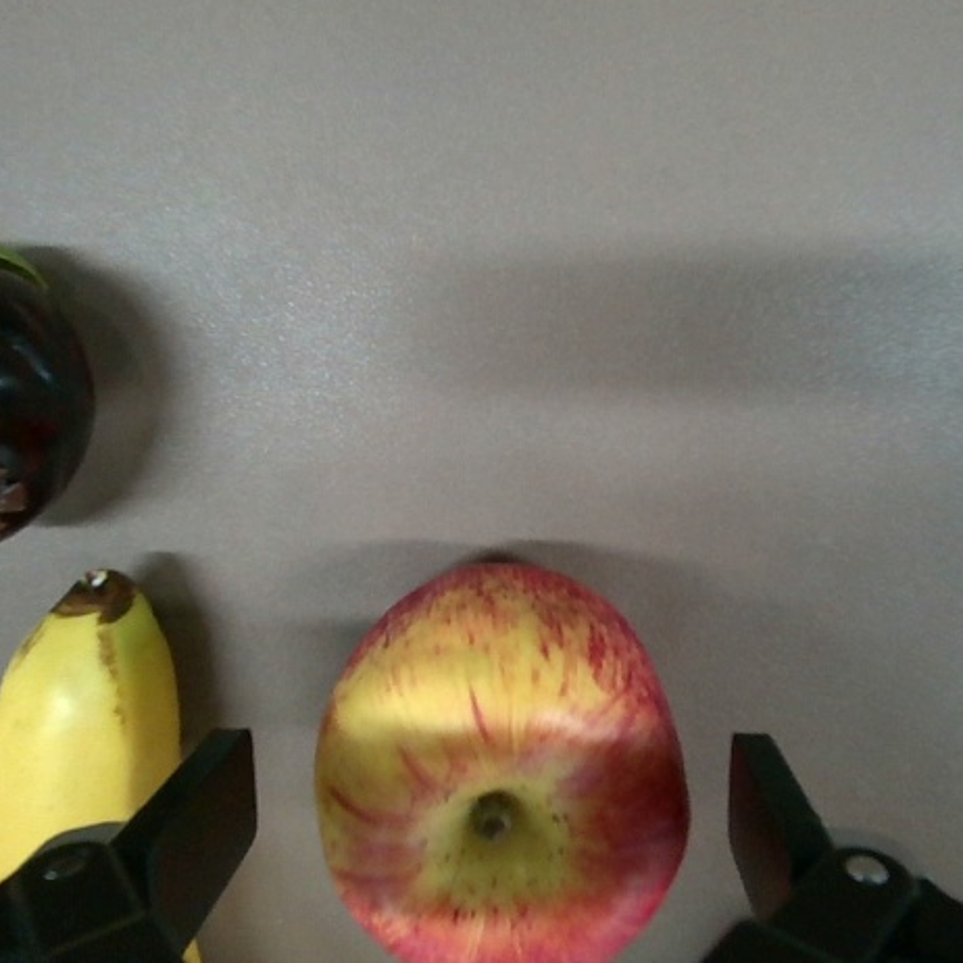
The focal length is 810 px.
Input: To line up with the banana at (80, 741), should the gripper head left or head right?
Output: left
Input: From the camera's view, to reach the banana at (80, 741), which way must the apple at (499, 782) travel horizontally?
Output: left
